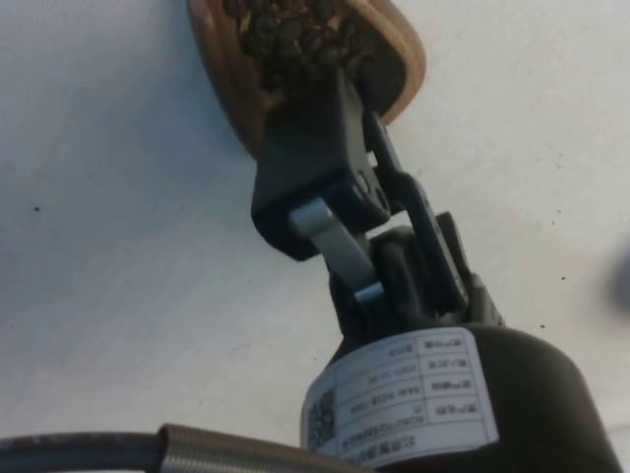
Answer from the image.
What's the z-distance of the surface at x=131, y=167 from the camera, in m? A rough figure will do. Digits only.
0.25

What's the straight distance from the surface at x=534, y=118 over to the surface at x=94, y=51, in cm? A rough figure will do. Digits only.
19

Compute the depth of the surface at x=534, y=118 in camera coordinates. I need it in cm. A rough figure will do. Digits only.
27

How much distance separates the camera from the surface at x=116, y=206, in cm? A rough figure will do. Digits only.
26

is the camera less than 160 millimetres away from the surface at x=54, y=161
no

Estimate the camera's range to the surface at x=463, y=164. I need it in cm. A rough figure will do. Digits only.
28

